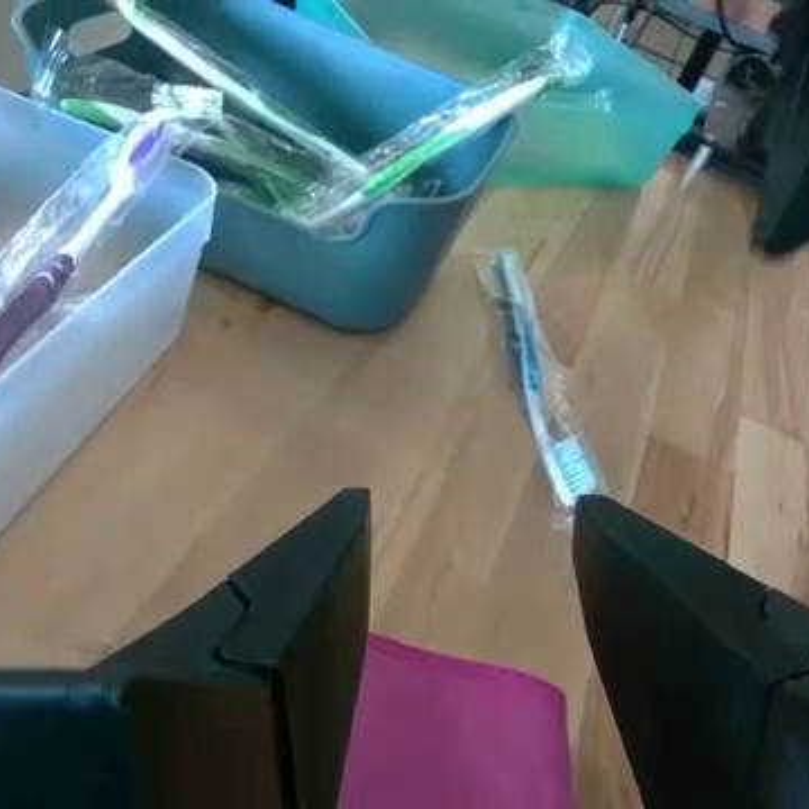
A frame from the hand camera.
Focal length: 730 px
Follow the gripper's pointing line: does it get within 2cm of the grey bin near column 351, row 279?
No
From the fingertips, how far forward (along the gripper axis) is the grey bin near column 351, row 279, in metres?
Roughly 0.209m.
